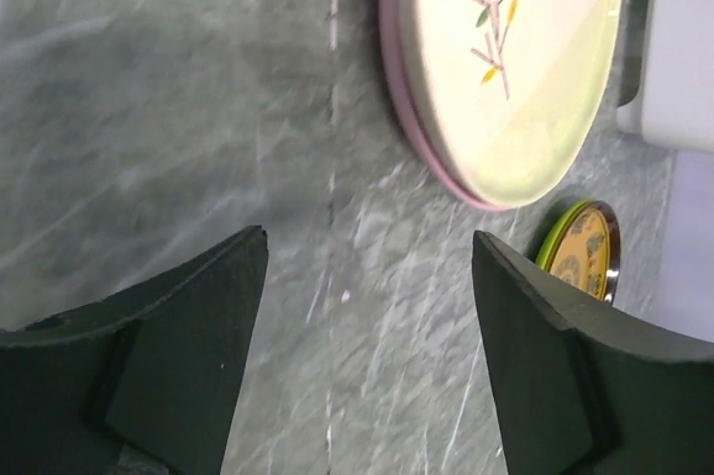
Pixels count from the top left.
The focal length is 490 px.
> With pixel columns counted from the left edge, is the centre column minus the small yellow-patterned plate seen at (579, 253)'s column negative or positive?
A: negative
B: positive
A
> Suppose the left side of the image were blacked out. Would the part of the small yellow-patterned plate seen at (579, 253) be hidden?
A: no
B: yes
A
